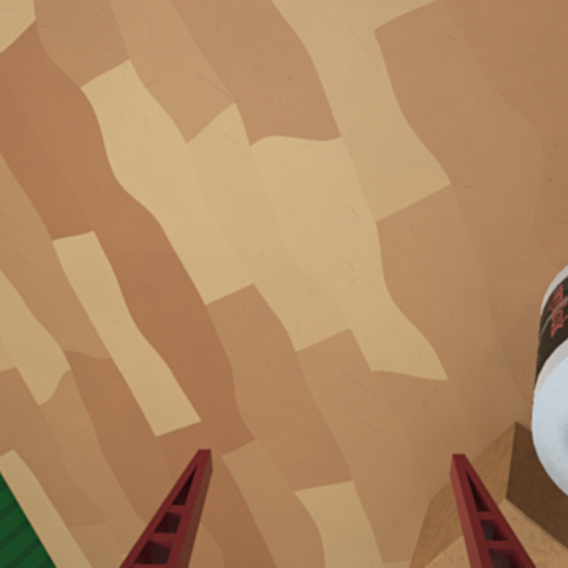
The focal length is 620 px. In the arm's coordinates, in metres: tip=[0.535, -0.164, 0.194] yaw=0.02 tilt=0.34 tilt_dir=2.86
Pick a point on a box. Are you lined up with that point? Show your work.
Box: at (524, 508)
Going straight down, the gripper lands at: (445, 268)
Offset right in the image ≈ 0.046 m
Offset up in the image ≈ -0.075 m
Image right, in the arm's axes = (cos(yaw), sin(yaw)) = (cos(0.02), sin(0.02)) = (1.000, 0.020)
Image up, in the arm's axes = (-sin(yaw), cos(yaw)) = (-0.020, 1.000)
Move = offset right · image right + offset up · image up = 0.046 · (1.000, 0.020) + (-0.075) · (-0.020, 1.000) = (0.048, -0.074) m
New position = tip + move = (0.535, -0.164) + (0.048, -0.074) = (0.583, -0.238) m
Length of the move = √(0.048² + (-0.074)²) = 0.088 m
Lined up (within 0.02 m)? 0.088 ≥ 0.02, so no
